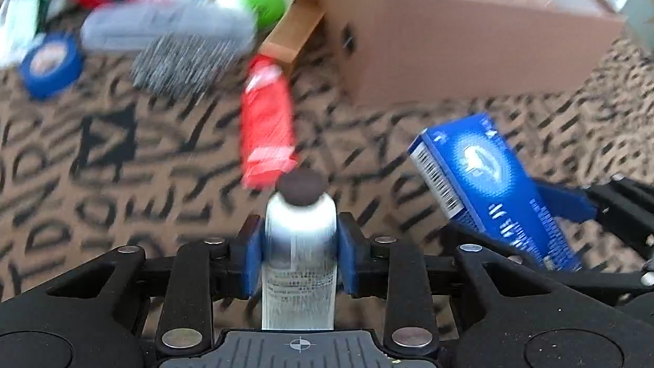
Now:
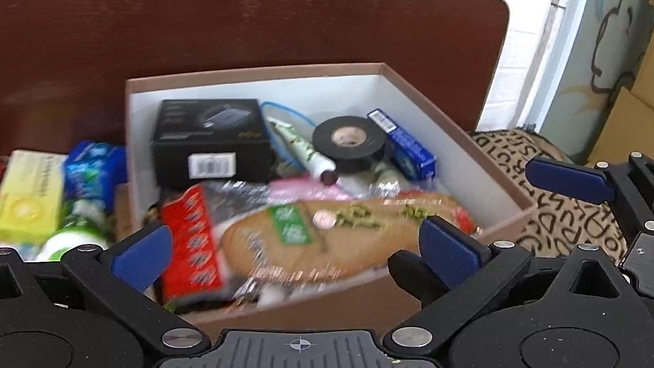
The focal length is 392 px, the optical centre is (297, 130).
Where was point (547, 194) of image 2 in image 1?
[621, 57]
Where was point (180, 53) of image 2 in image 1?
out of view
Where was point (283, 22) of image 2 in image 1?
out of view
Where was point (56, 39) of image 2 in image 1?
out of view
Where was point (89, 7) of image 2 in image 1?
out of view
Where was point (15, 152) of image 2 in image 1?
out of view
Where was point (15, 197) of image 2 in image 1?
out of view
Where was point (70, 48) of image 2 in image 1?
out of view
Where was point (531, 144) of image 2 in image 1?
hidden
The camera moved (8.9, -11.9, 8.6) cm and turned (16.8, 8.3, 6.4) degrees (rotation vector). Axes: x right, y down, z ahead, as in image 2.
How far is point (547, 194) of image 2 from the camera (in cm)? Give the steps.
Same point in image 1: (621, 57)
Lens distortion: too large to triangulate
Depth by eye ≈ 49.5 cm
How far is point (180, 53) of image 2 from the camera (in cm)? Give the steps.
Same point in image 1: out of view, so can't triangulate
Depth by eye ≈ 38.7 cm
